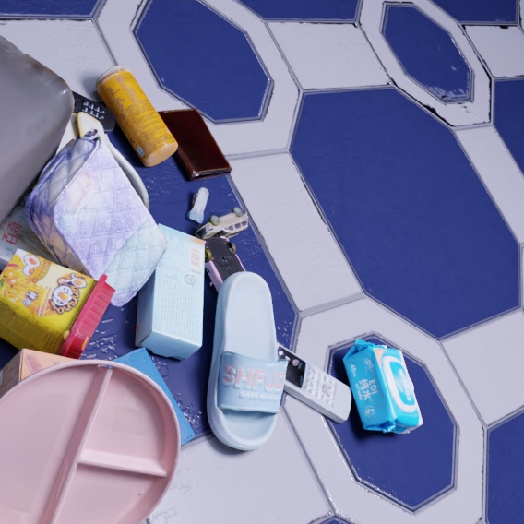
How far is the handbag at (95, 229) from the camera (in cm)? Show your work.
Endpoints: (52, 158), (139, 291)
Actual size ≈ 19.4 cm
Apparent size = √((139 − 52)² + (291 − 158)²) = 159 px
Focal length ≈ 850 px
Distance = focal length × actual size ÷ apparent size = 850 × 19.4 ÷ 159 = 103.7 cm
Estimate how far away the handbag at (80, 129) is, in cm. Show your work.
Endpoints: (57, 147), (149, 204)
Actual size ≈ 14.6 cm
Apparent size = √((149 − 57)² + (204 − 147)²) = 108 px
Distance = focal length × actual size ÷ apparent size = 850 × 14.6 ÷ 108 = 114.9 cm
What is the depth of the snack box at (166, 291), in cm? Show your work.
Endpoints: (172, 228), (167, 357)
Actual size ≈ 17.3 cm
Apparent size = √((172 − 167)² + (357 − 228)²) = 129 px
Distance = focal length × actual size ÷ apparent size = 850 × 17.3 ÷ 129 = 114.0 cm
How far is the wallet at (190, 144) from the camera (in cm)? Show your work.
Endpoints: (174, 110), (211, 176)
Actual size ≈ 11.7 cm
Apparent size = √((211 − 174)² + (176 − 110)²) = 76 px
Distance = focal length × actual size ÷ apparent size = 850 × 11.7 ÷ 76 = 130.9 cm
